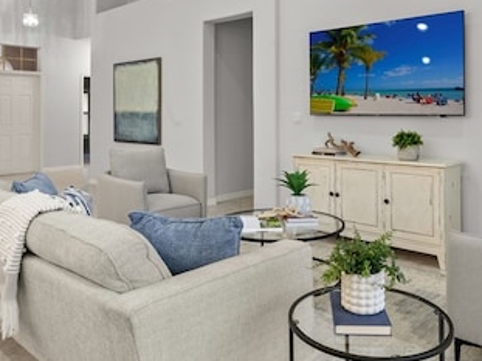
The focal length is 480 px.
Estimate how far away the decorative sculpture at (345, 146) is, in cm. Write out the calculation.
Opposite edges: (326, 139), (361, 153)
True span: about 35.9 cm
Span in pixels = sqrt((361 - 326)^2 + (153 - 139)^2) = 38 px
Distance from the camera = focal length * true span / span in pixels = 480 * 35.9 / 38 = 453.5 cm
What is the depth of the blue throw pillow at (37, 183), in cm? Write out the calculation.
Opposite edges: (11, 186), (57, 189)
True span: about 25.3 cm
Span in pixels = sqrt((57 - 11)^2 + (189 - 186)^2) = 46 px
Distance from the camera = focal length * true span / span in pixels = 480 * 25.3 / 46 = 264.0 cm
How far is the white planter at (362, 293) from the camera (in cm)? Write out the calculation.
Opposite edges: (339, 292), (385, 292)
True span: about 15.1 cm
Span in pixels = 385 - 339 = 46 px
Distance from the camera = focal length * true span / span in pixels = 480 * 15.1 / 46 = 157.6 cm
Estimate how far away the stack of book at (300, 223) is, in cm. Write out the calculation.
Opposite edges: (285, 222), (319, 222)
True span: about 22.3 cm
Span in pixels = 319 - 285 = 34 px
Distance from the camera = focal length * true span / span in pixels = 480 * 22.3 / 34 = 314.8 cm
